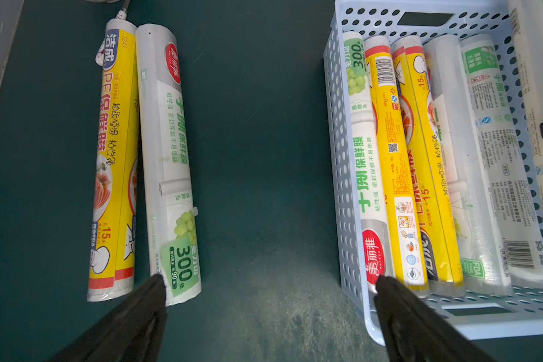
<question>Going sideways, which direction moves the gripper away from the basket @ (368, 13): right or left?</question>
<answer>left</answer>
<question>Imagine sliding the white roll @ (480, 240) to where the basket @ (368, 13) is: how far left/right, up/down and forward/back does it go, by the camera's axes? No need to be exact.</question>
<answer>left 0.11 m, up 0.25 m, forward 0.03 m</answer>
